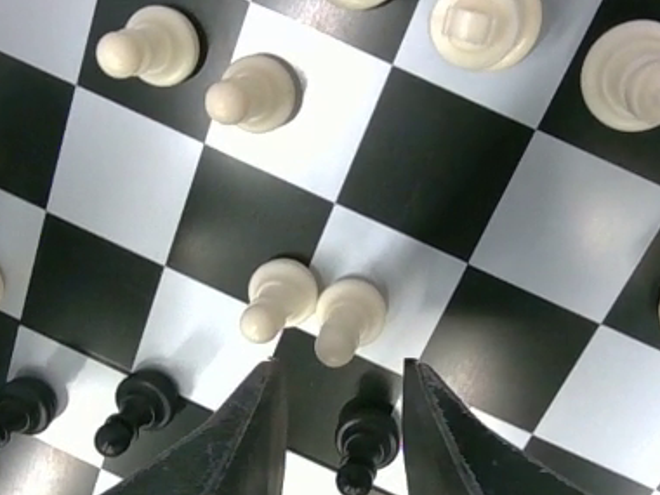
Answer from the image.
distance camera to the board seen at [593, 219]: 6.0 inches.
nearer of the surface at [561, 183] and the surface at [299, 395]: The surface at [561, 183].
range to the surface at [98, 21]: 6.4 inches.
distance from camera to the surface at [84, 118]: 6.7 inches.
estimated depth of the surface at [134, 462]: 7.8 inches.
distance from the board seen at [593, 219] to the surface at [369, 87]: 2.1 inches.
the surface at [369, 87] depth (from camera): 6.1 inches.
